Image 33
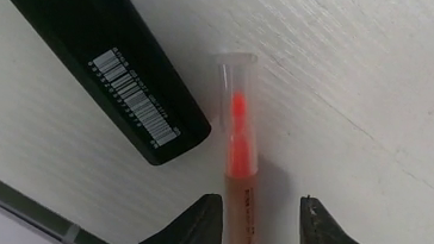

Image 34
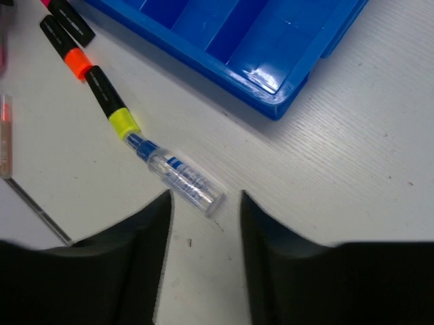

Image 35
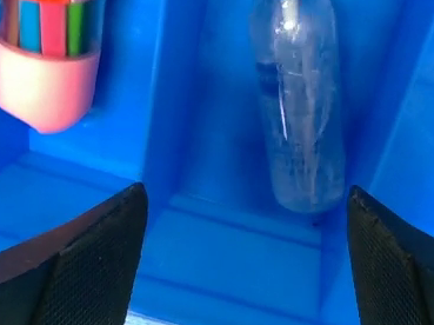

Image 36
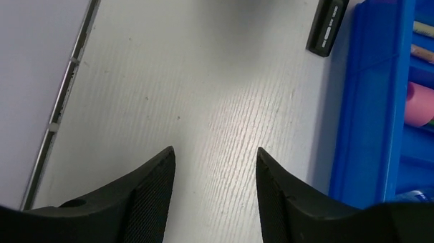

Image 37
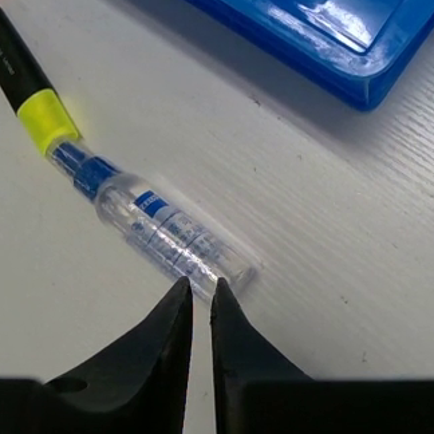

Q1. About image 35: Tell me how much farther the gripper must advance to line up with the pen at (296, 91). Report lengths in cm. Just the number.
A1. 4.7

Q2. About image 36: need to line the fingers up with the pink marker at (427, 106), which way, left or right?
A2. right

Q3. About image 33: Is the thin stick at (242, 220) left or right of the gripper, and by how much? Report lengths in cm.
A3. left by 0.6

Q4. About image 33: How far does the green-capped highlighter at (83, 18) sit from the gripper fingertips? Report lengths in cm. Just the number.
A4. 7.5

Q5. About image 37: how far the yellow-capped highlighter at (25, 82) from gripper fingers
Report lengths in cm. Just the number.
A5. 21.6

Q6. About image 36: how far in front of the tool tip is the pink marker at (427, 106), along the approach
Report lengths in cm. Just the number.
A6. 10.2

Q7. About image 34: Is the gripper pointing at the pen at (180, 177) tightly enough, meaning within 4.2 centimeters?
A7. no

